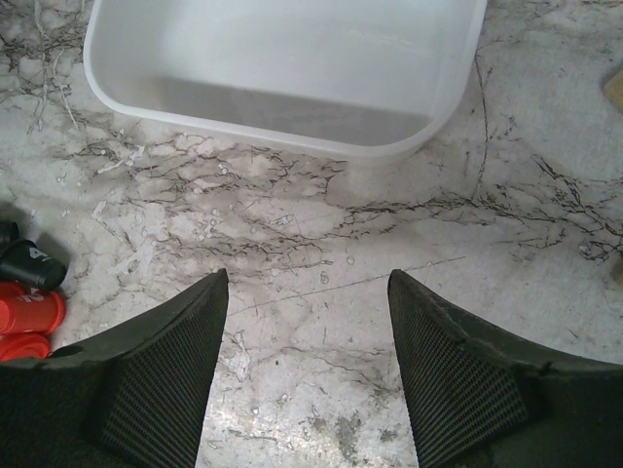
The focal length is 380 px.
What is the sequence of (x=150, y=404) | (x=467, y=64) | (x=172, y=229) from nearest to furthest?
(x=150, y=404) → (x=467, y=64) → (x=172, y=229)

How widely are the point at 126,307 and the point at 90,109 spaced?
173mm

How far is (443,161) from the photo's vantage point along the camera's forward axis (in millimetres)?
260

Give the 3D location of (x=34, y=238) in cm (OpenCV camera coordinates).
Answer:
(-23.9, 0.2, 32.4)

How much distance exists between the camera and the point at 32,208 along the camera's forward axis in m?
0.328

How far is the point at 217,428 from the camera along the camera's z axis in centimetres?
27.5

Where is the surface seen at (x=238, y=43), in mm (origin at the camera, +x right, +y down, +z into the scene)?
(-59, -151, 297)

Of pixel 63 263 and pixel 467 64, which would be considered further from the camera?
pixel 63 263

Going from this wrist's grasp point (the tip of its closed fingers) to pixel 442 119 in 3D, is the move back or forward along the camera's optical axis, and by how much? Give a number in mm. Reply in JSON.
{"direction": "forward", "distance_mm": 49}

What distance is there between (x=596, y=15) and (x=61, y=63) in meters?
0.419

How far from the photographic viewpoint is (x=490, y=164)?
9.97 inches

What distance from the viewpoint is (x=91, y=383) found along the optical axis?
56 millimetres

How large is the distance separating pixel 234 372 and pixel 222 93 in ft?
0.695

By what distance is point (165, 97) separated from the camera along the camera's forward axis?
0.306 meters

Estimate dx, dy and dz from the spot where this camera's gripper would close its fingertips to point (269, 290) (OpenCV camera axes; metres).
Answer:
(-0.026, 0.021, 0.128)

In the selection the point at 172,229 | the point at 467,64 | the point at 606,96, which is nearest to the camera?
the point at 467,64

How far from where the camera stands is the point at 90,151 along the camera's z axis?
321 millimetres

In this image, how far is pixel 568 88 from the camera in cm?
24.7

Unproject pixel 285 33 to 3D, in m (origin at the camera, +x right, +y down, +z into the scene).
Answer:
(-0.021, -0.154, 0.289)

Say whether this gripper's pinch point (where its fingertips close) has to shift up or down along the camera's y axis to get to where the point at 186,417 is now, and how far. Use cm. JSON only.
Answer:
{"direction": "down", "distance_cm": 2.9}

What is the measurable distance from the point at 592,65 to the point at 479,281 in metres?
0.158

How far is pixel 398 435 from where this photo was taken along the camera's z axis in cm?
24.9

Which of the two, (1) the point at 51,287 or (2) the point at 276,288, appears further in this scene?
(1) the point at 51,287

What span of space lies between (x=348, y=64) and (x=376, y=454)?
0.888 feet

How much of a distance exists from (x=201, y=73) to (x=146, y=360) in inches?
10.99

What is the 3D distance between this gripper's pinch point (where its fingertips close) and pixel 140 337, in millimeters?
74

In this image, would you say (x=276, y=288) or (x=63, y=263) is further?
(x=63, y=263)
